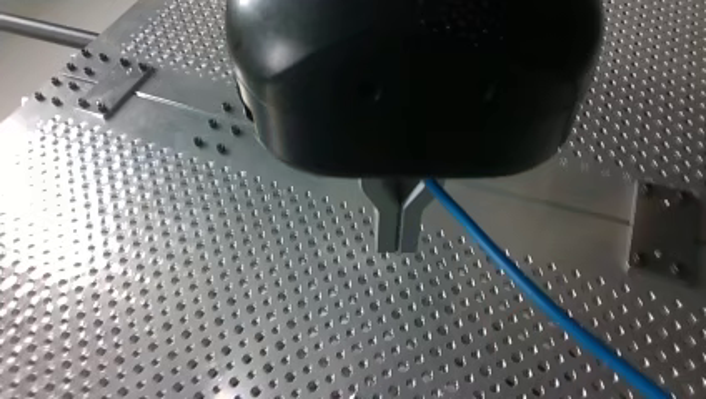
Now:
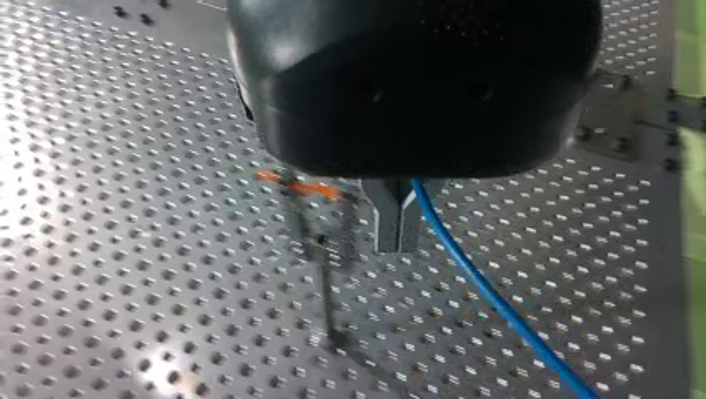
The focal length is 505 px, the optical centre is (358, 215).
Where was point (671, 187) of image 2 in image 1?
out of view
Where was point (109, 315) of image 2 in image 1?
out of view
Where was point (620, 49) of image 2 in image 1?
[676, 159]
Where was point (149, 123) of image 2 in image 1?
[226, 257]
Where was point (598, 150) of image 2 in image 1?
[658, 276]
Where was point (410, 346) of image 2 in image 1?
out of view
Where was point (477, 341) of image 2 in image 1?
out of view
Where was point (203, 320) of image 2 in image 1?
out of view
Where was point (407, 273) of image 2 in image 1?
out of view
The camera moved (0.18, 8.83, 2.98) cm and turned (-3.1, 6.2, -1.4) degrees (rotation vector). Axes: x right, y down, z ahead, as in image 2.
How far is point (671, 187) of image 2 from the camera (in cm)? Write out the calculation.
Match in image 1: out of view, so can't triangulate
Estimated depth ~ 40.7 cm
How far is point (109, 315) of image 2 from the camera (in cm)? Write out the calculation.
Match in image 1: out of view, so can't triangulate
Estimated depth ~ 34.0 cm
